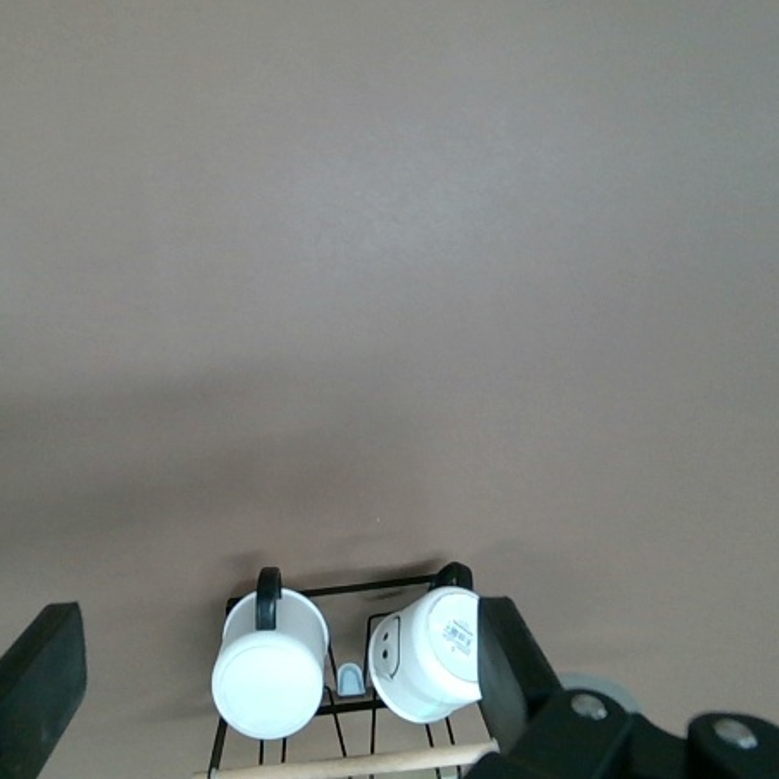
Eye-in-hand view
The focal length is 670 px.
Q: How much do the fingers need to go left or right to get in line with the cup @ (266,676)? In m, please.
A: left by 0.03 meters
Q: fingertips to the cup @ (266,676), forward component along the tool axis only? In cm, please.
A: about 31 centimeters
